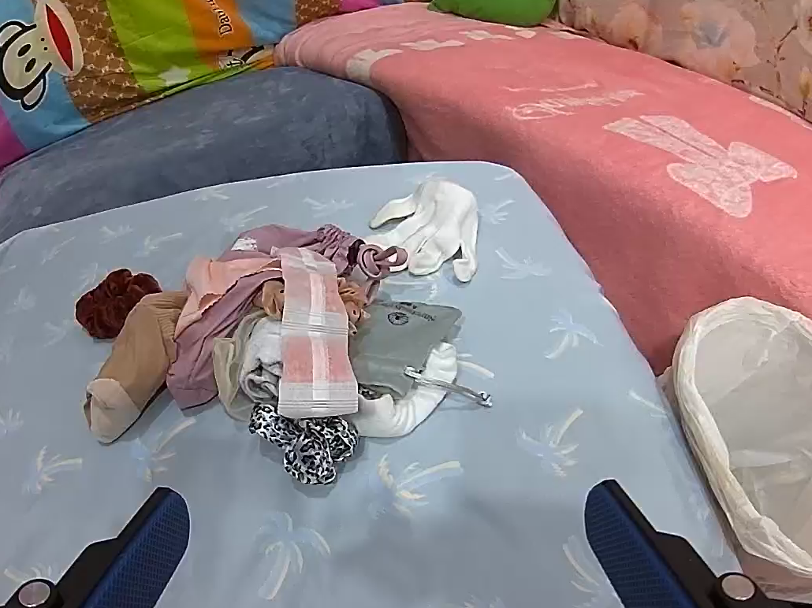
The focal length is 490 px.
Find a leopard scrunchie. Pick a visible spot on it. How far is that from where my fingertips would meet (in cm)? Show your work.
Where the fingertips would meet: pixel (386, 474), depth ≈ 13.1 cm
Leopard scrunchie: pixel (306, 443), depth ≈ 25.6 cm
Ahead = object depth - fingertip depth = 25.6 - 13.1 = 12.5 cm
Right of the fingertips ≈ -4.4 cm
Down from the fingertips ≈ 1.7 cm
Straight-line distance = √(ahead² + right² + down²) = √(12.5² + (-4.4)² + 1.7²) = 13.4 cm
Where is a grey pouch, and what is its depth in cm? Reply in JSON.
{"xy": [408, 346], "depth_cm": 30.3}
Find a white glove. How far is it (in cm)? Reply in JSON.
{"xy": [436, 222], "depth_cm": 40.4}
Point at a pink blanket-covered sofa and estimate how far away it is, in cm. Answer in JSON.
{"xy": [731, 164], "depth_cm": 45.9}
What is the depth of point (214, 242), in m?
0.44
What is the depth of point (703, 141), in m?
0.50
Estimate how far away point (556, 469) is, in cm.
26.4
